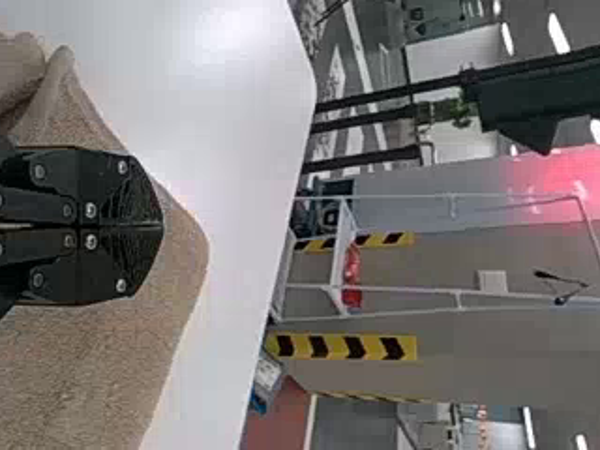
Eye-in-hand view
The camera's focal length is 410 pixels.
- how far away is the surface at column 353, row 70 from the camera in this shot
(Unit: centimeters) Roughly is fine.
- 496 cm.
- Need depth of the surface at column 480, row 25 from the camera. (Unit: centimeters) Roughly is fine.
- 926 cm.
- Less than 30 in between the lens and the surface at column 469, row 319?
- No.
